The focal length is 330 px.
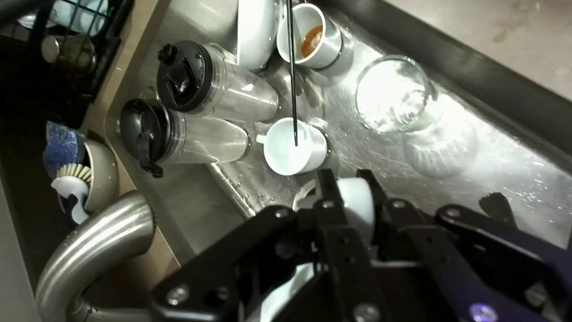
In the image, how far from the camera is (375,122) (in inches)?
14.82

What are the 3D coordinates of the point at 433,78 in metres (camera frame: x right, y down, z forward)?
(0.196, -0.112, 0.440)

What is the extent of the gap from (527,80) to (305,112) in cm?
35.1

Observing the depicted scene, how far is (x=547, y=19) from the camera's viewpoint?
0.759ft

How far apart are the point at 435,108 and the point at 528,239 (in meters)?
0.356

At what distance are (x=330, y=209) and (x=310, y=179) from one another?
45.6 cm

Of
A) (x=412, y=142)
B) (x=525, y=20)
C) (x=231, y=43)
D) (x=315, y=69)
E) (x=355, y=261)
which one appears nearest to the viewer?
(x=355, y=261)

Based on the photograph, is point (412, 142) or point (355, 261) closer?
point (355, 261)

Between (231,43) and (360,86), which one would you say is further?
(231,43)

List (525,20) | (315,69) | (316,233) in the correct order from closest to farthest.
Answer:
1. (316,233)
2. (525,20)
3. (315,69)

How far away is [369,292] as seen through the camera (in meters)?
0.075

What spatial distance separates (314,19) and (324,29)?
6.3 centimetres

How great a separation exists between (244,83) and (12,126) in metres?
0.461

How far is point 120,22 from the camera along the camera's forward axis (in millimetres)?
549

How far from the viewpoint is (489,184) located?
1.339 feet

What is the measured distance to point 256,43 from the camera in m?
0.501

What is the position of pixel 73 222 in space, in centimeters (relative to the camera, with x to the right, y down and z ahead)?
(-34.4, 9.6, 52.8)

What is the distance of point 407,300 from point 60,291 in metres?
0.260

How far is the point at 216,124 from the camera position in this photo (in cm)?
55.7

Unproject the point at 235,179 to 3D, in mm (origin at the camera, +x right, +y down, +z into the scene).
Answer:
(-107, 34, 666)

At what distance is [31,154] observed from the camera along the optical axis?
1.995 ft

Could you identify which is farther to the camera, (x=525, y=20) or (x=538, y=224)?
(x=538, y=224)

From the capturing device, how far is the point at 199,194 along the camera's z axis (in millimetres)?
617
